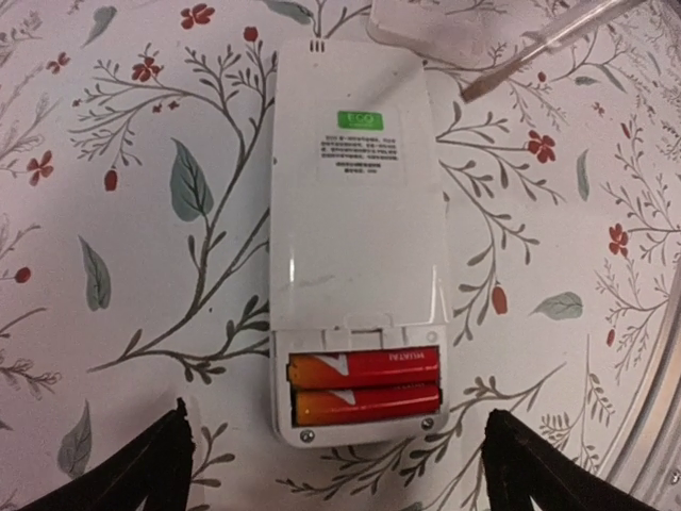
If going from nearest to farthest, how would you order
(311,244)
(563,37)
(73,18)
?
1. (311,244)
2. (73,18)
3. (563,37)

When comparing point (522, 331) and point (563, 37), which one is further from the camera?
point (563, 37)

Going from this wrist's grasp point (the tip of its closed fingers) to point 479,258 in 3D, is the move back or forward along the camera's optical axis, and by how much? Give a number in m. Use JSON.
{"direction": "forward", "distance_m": 0.034}

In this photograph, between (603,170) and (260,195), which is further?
(603,170)

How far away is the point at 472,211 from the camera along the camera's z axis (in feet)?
0.43

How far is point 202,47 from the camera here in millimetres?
128

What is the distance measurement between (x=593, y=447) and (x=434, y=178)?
0.14 metres

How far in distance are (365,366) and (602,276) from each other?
124 millimetres

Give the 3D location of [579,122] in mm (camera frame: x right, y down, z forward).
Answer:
(129, -68, 156)

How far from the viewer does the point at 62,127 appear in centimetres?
11.1

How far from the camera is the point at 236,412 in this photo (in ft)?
0.34

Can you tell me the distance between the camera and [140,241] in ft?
0.36

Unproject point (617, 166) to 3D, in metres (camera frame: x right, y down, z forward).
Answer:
(0.155, -0.046, 0.156)

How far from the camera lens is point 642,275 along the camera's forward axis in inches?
5.66

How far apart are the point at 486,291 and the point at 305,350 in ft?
0.23

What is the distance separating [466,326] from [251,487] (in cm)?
9.1

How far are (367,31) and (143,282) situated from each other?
0.14 m

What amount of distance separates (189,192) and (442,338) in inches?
3.69

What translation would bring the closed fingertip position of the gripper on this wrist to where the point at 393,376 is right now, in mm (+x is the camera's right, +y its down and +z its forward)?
(15, -16, 4)

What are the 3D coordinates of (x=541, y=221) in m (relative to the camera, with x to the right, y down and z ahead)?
(0.086, -0.012, 0.137)

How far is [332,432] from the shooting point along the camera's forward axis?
9.3 centimetres

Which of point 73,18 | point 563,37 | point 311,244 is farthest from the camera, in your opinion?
point 563,37

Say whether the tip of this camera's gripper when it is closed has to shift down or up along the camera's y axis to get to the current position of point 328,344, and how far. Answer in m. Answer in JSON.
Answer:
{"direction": "up", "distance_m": 0.026}

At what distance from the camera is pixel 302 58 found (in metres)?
0.12

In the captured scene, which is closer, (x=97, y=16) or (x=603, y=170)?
(x=97, y=16)

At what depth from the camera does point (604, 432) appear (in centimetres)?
12.2

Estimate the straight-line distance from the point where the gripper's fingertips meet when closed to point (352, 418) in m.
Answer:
0.006
